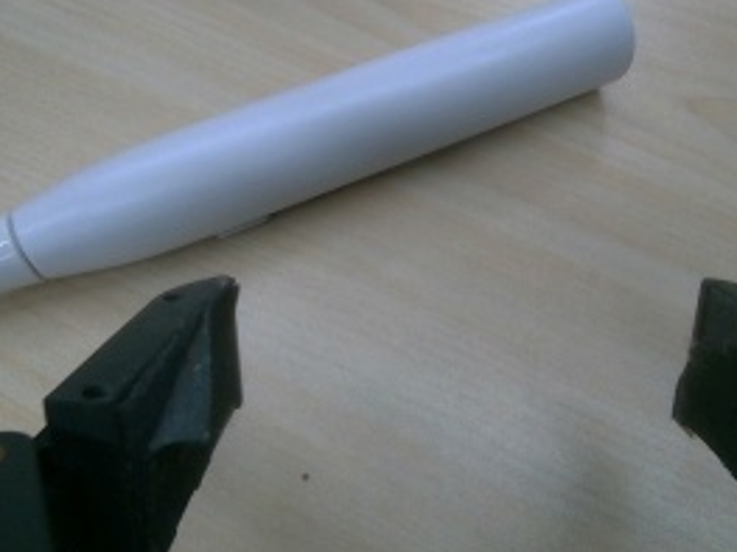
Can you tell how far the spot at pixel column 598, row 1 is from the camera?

Roughly 14.8 centimeters

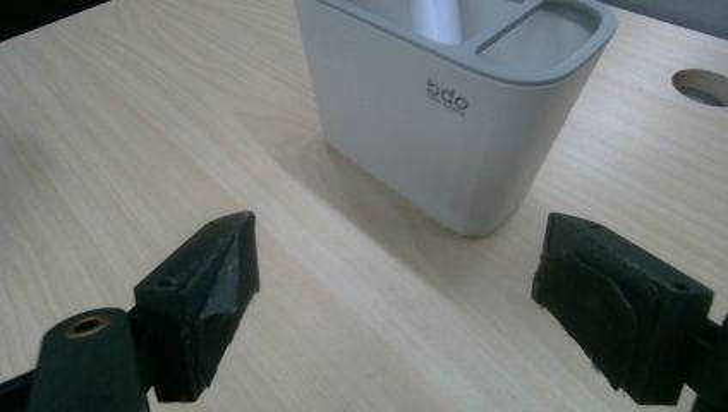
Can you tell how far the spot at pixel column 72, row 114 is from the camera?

Roughly 30.2 centimeters

